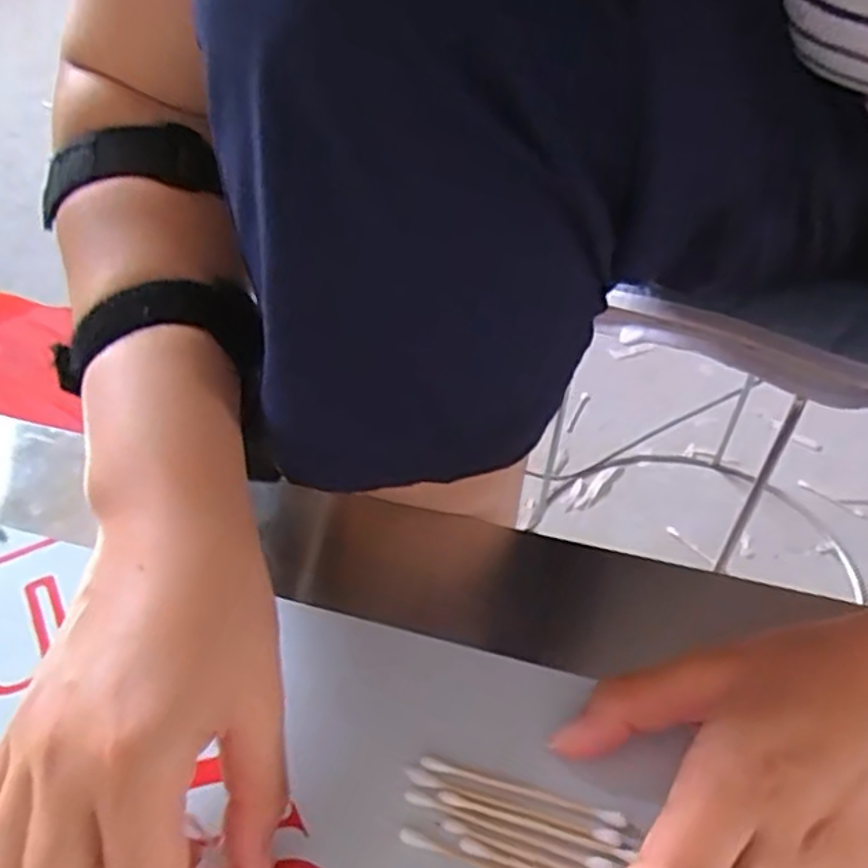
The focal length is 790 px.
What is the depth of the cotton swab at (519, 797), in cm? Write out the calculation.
Edges: (412, 767), (629, 827)
Real size ≈ 7.8 cm
Apparent size = √((629 − 412)² + (827 − 767)²) = 225 px
Distance from the camera = focal length × real size / apparent size = 790 × 7.8 / 225 = 27.4 cm
